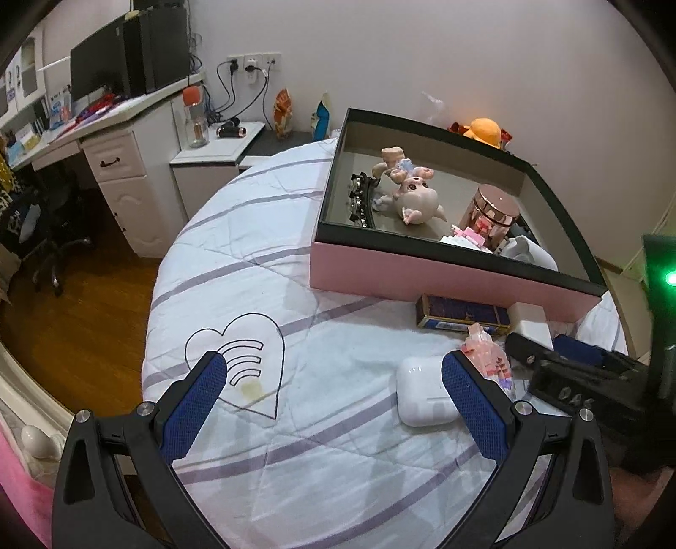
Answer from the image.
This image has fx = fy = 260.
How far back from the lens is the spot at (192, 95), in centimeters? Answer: 66.9 centimeters
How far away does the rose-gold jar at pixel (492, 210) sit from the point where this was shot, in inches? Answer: 7.2 inches
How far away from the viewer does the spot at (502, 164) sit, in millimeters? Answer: 291 millimeters
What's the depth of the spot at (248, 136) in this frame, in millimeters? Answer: 923 millimeters
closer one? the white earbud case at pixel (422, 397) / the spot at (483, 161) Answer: the white earbud case at pixel (422, 397)
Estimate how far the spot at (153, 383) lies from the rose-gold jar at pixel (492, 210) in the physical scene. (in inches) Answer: 11.2 inches
